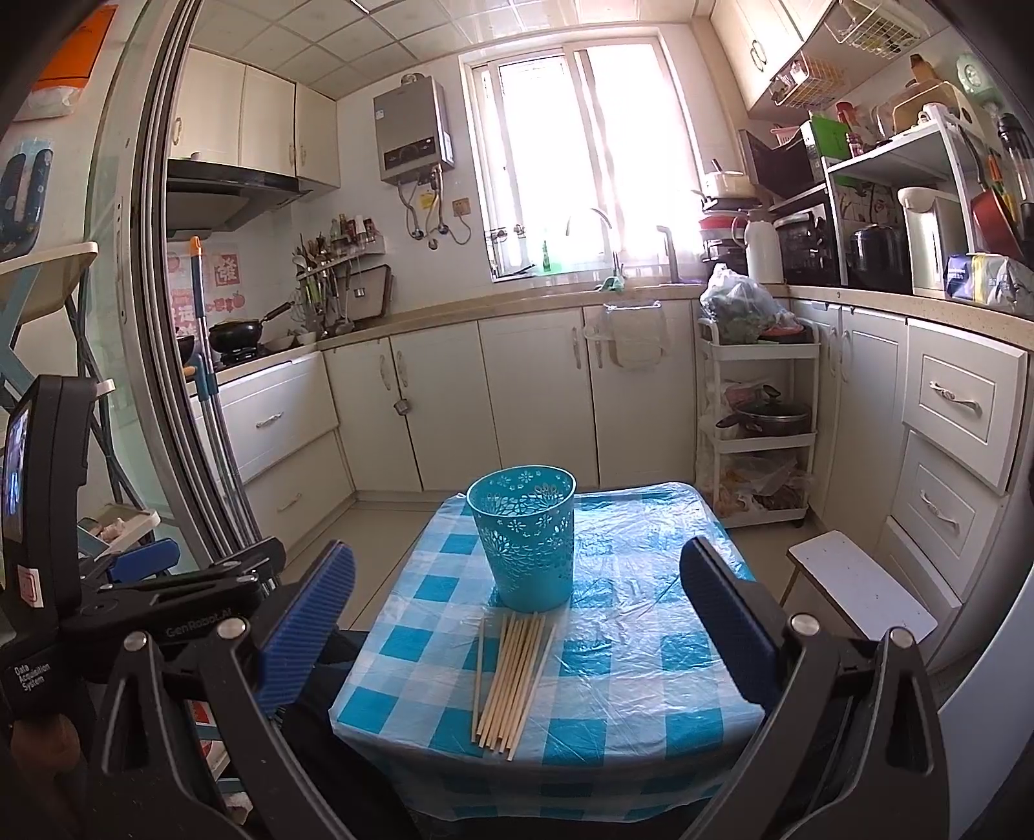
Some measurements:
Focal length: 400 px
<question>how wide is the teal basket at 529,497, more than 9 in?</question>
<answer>no</answer>
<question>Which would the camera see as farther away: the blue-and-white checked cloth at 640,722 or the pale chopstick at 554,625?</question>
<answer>The pale chopstick is more distant.</answer>
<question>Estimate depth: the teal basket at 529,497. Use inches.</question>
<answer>The camera is 21.0 in from the teal basket at 529,497.</answer>
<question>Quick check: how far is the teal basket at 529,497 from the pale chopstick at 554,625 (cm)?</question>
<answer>Looks like 17.6 cm.</answer>
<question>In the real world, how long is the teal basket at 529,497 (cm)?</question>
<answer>19.2 cm end to end.</answer>
